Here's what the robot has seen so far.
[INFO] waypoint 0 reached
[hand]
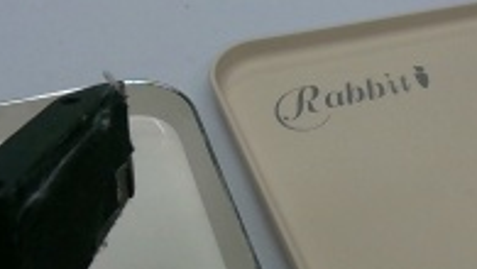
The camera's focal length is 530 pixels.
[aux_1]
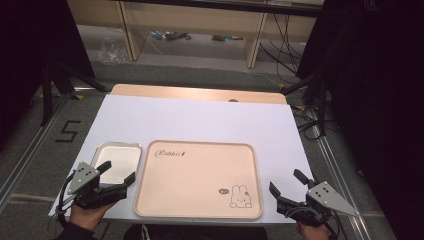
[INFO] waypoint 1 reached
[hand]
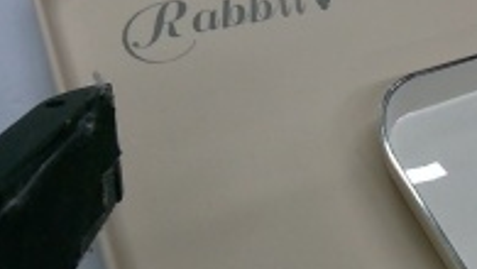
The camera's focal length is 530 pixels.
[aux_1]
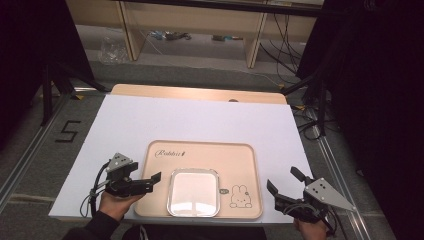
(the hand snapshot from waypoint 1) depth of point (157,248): 17.8cm
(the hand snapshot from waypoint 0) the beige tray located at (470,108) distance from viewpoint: 28.8cm
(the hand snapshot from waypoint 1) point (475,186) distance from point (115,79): 14.7cm
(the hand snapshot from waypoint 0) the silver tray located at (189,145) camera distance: 26.4cm
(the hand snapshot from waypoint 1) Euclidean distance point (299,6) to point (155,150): 9.9cm
